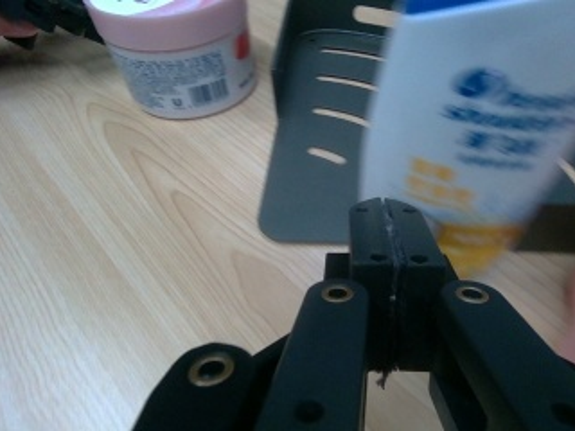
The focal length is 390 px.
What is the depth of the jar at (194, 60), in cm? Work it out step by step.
True size ≈ 8.7 cm
Edge pixels: (114, 60), (254, 60)
Size in the image = 254 - 114 = 140 px
Distance from the camera = focal length * true size / size in the image = 390 * 8.7 / 140 = 24.2 cm
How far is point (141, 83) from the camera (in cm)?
24.7
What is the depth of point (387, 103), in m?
0.109
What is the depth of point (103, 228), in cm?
21.0
